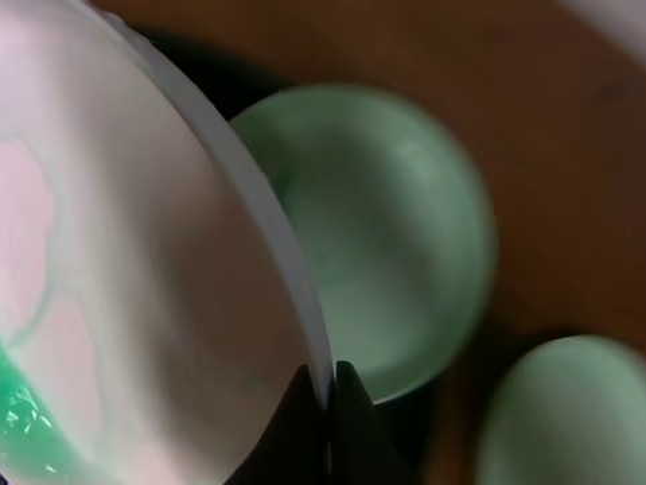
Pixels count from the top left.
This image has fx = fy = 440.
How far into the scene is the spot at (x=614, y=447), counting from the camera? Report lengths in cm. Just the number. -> 32.2
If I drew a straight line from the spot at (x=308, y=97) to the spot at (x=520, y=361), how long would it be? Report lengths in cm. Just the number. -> 23.6
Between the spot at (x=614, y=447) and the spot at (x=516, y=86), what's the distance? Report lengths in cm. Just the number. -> 29.1
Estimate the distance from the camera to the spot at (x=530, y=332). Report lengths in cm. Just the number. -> 32.5
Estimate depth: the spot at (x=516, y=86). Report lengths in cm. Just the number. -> 36.7
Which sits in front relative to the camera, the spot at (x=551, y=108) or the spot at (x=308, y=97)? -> spot at (x=308, y=97)
